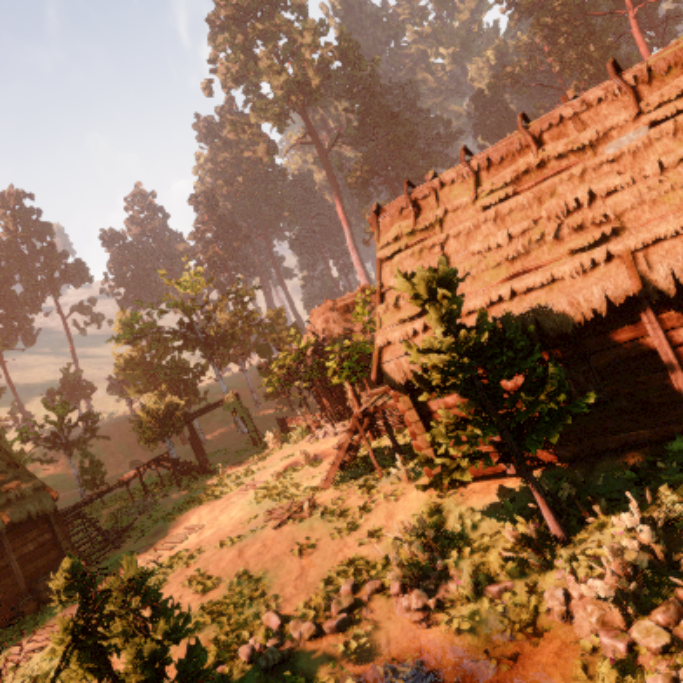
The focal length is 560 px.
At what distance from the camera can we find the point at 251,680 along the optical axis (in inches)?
457

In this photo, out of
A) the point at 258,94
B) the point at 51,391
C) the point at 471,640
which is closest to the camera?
the point at 471,640

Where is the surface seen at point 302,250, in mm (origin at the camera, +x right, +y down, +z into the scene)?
(-6024, -13104, 78525)

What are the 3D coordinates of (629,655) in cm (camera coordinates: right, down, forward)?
(408, 455, 912)

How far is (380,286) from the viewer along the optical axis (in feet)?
55.6

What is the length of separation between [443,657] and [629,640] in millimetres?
3356

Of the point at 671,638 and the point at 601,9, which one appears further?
the point at 601,9

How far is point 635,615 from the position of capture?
32.3 ft

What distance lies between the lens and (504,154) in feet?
52.9

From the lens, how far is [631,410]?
43.2 feet

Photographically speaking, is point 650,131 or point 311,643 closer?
point 311,643

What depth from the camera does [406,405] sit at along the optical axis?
50.1ft

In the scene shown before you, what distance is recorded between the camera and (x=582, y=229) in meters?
13.5

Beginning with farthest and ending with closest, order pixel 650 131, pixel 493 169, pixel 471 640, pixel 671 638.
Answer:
1. pixel 493 169
2. pixel 650 131
3. pixel 471 640
4. pixel 671 638

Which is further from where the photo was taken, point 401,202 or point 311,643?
point 401,202

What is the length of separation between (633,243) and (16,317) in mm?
61466

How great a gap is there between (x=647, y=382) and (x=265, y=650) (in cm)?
980

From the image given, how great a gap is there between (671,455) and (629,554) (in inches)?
98.5

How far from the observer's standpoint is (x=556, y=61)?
206ft

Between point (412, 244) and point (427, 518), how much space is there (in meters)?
7.61

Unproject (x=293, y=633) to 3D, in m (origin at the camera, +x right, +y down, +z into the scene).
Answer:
(-1.13, 6.28, 12.32)

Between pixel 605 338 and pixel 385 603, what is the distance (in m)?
7.49

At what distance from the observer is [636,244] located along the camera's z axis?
40.5 feet
